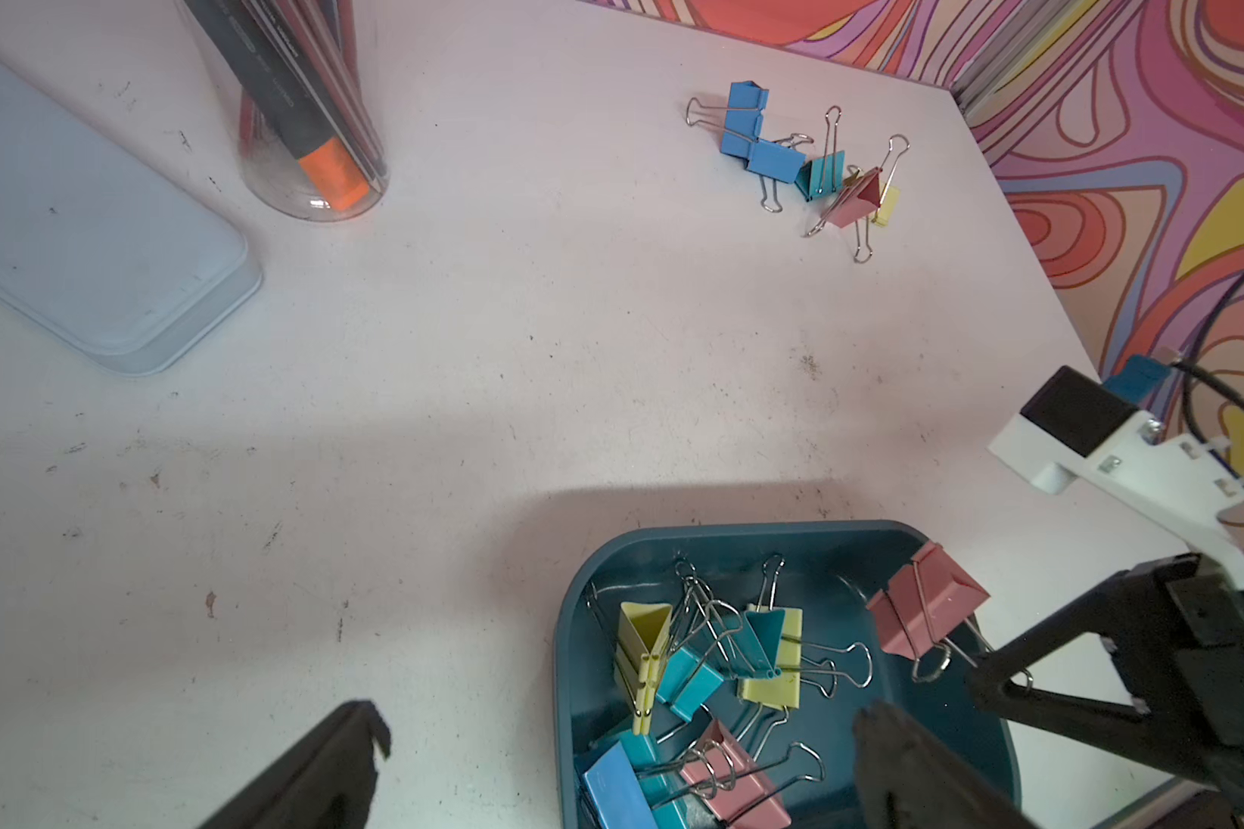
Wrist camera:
Question: The pink clip located at column 935, row 594 length? Roughly is fine.
Answer: It comes to about 6 centimetres.

Question: In this picture, how far from the camera is the pink clip located at column 935, row 594? Roughly is fine.
Answer: The pink clip located at column 935, row 594 sits about 26 centimetres away.

